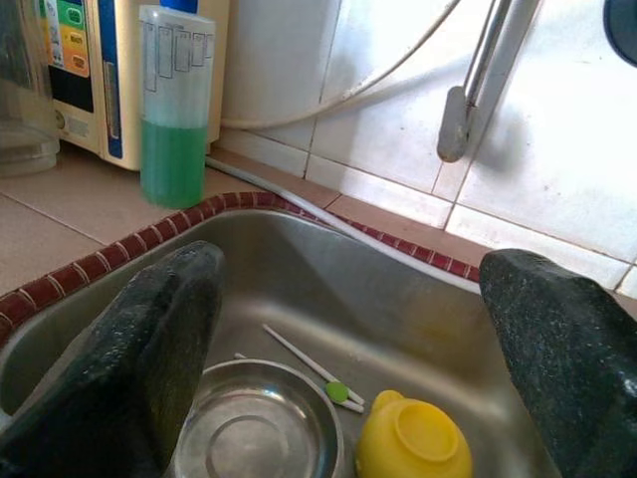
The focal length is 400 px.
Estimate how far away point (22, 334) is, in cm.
24.8
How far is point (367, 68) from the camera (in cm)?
44.9
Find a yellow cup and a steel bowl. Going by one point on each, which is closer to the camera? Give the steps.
Yellow cup: pixel (412, 444), depth ~ 34.4 cm
Steel bowl: pixel (255, 423), depth ~ 39.2 cm
Depths: 34.4 < 39.2
Closer: yellow cup
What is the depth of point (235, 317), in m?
0.486
